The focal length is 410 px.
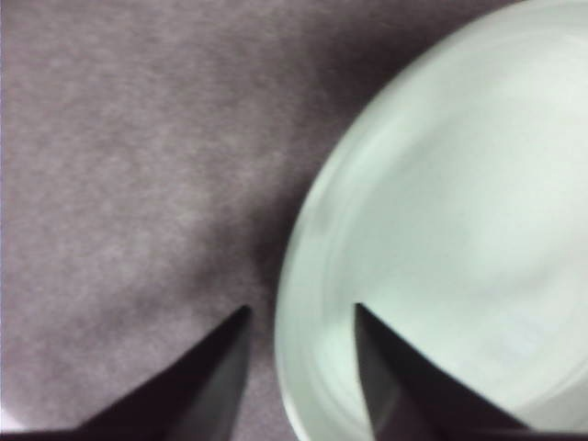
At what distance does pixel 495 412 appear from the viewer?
7.2 centimetres

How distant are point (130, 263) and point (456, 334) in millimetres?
124

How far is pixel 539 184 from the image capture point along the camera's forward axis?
15.9 centimetres

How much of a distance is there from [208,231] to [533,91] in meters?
0.12

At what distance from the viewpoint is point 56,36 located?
109 millimetres

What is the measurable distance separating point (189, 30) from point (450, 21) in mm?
83

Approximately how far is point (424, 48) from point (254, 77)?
5.7 centimetres

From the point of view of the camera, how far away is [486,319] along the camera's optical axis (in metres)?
0.17

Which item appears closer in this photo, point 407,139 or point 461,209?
point 407,139

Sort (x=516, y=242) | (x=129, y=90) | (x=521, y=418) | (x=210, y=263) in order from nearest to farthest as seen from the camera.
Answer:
1. (x=129, y=90)
2. (x=210, y=263)
3. (x=516, y=242)
4. (x=521, y=418)

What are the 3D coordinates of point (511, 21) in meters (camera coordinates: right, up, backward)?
(0.059, 0.056, -0.117)

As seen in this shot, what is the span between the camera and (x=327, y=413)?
13.9 centimetres

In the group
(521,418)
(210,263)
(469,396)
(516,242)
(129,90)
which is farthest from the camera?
(521,418)

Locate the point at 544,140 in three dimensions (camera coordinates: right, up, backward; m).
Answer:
(0.089, 0.029, -0.154)

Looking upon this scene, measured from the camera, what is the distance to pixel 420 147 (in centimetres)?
13.4

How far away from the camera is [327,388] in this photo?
14.0 cm

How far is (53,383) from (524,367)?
0.19 metres

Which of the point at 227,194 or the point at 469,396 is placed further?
the point at 227,194

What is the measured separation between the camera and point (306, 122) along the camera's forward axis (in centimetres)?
13.3

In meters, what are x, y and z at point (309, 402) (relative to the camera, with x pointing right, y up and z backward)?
(0.002, -0.058, -0.132)

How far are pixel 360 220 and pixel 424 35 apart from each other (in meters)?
0.06

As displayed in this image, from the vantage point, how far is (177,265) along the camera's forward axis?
136 mm

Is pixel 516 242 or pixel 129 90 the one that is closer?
pixel 129 90
